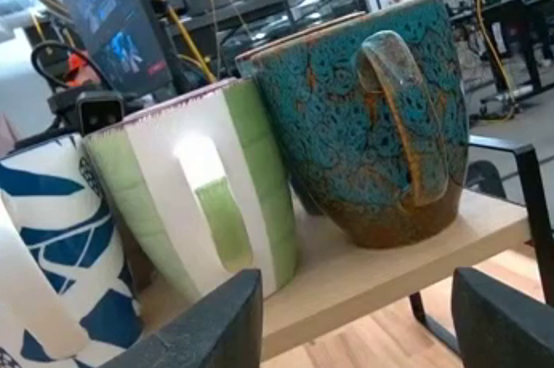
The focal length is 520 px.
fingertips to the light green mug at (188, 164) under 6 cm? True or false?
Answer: false
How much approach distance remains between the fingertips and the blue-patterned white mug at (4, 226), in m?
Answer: Roughly 0.078 m.
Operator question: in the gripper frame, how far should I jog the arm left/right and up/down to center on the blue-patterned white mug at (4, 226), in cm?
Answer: The sideways and vertical offset from the gripper's axis to the blue-patterned white mug at (4, 226) is 12.4 cm left and 2.1 cm down.
